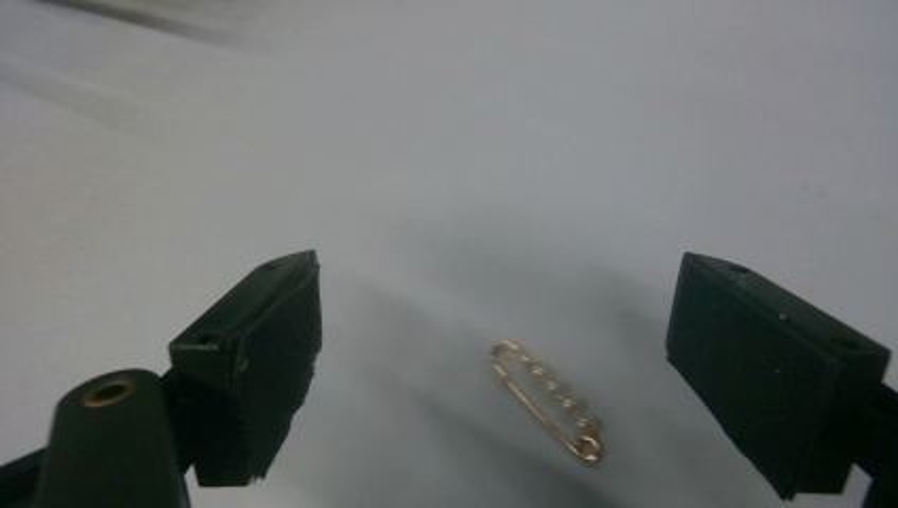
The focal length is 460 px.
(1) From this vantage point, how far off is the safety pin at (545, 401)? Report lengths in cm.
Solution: 12.5cm
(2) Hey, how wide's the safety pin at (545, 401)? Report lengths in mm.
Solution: 12mm
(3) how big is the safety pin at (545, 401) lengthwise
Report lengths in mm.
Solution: 39mm
